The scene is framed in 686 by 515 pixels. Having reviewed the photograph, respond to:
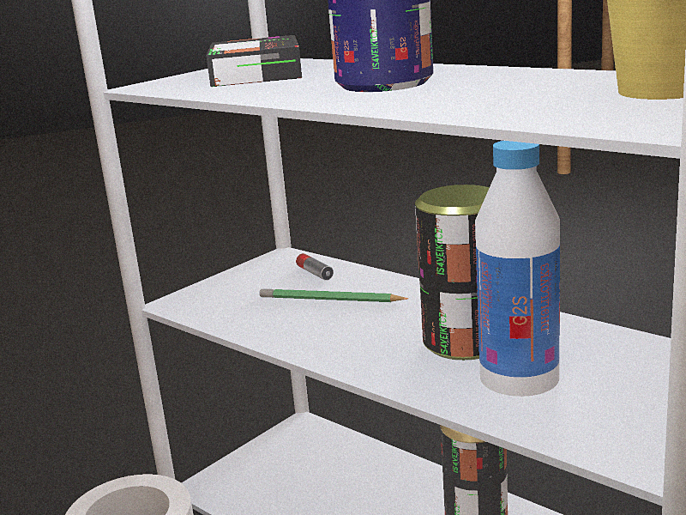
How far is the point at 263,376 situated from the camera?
1.122m

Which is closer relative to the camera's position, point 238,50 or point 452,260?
point 452,260

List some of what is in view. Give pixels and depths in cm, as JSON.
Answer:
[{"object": "bottle", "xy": [518, 276], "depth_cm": 58.3}, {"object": "box", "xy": [254, 61], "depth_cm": 72.2}, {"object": "can", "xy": [449, 269], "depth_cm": 64.4}, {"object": "battery", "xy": [315, 266], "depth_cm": 85.4}]

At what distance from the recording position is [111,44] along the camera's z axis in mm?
2769

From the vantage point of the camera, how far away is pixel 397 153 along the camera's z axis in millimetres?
2173

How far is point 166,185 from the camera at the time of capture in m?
2.060

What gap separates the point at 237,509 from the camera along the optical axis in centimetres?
85.4

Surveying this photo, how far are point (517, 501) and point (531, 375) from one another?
0.269m

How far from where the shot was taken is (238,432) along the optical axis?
1.000 metres

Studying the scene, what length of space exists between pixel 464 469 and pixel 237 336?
0.216 metres

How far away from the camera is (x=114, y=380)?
3.758 feet

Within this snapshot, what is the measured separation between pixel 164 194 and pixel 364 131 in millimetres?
674

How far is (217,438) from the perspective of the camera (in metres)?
0.991

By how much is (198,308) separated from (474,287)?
28.3 centimetres

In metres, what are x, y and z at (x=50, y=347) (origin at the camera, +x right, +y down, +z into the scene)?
(-0.419, 0.128, 1.260)

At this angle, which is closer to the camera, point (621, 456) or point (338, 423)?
point (621, 456)

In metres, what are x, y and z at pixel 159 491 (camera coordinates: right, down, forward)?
(-0.172, 0.219, 0.824)

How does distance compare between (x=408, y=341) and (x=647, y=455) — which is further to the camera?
(x=408, y=341)
